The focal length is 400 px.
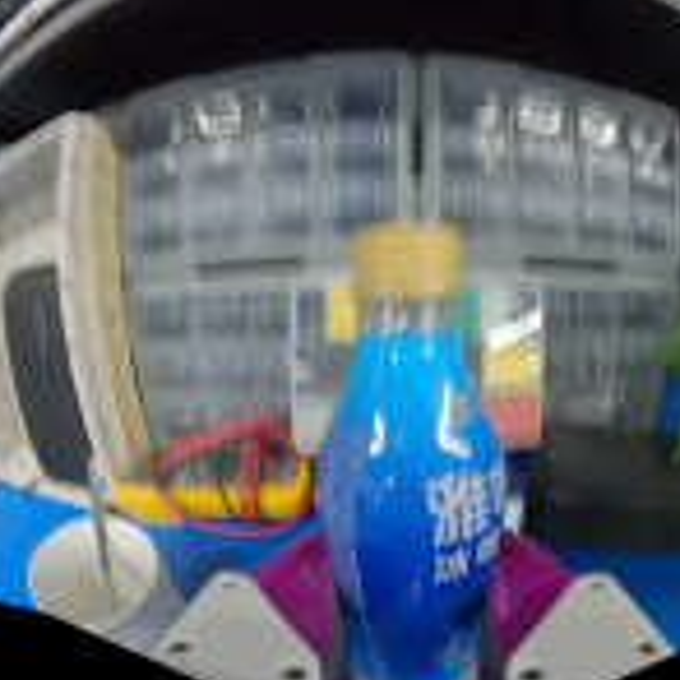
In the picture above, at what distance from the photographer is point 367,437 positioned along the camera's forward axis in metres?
0.09

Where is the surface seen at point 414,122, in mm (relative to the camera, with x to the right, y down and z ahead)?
(54, -181, 296)

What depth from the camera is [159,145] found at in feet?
1.03

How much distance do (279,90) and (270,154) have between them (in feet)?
0.20

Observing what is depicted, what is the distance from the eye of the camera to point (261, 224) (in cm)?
33.2

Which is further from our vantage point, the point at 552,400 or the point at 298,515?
the point at 552,400

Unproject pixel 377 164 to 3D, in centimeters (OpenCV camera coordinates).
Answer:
(2.6, -14.5, 30.9)

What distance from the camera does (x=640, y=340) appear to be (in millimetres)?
325

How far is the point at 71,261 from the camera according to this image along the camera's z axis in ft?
0.84

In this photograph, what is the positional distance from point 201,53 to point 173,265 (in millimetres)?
248

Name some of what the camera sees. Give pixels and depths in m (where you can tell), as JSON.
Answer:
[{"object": "beige appliance", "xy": [57, 289]}, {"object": "bottle", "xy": [414, 474], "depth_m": 0.081}]

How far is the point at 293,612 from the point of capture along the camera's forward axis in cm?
8.2

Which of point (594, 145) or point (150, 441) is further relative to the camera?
point (150, 441)

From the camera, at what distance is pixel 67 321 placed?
10.20 inches

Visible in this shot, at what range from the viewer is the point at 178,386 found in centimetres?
37.4

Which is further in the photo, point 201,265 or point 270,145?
point 201,265

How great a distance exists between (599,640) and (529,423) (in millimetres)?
251

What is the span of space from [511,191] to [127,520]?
1.435 feet
